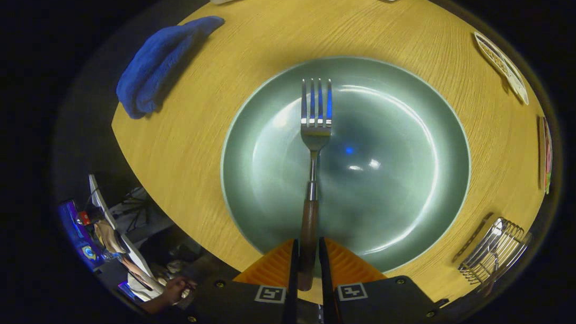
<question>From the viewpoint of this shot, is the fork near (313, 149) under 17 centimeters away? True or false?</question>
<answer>True.</answer>
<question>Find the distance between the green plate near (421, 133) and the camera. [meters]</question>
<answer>~0.112 meters.</answer>
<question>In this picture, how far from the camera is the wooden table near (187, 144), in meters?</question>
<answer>~0.179 meters.</answer>
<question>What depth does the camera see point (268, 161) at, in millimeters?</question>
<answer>~144 millimeters.</answer>
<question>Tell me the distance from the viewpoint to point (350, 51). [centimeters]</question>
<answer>~13.0 centimeters.</answer>
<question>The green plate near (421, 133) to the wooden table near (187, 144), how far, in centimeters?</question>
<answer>~23.8 centimeters.</answer>
